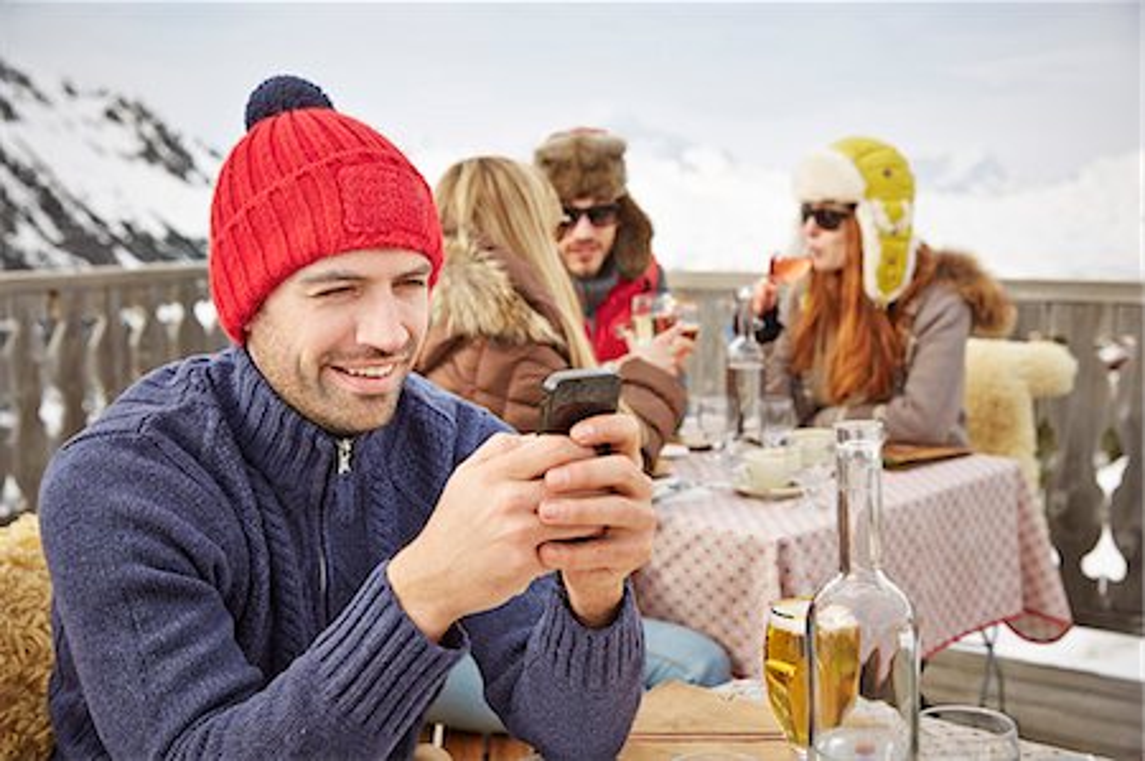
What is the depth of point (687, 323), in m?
3.025
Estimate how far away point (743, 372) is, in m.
2.953
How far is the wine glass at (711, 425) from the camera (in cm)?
316.0
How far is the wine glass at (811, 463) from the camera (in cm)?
267.4
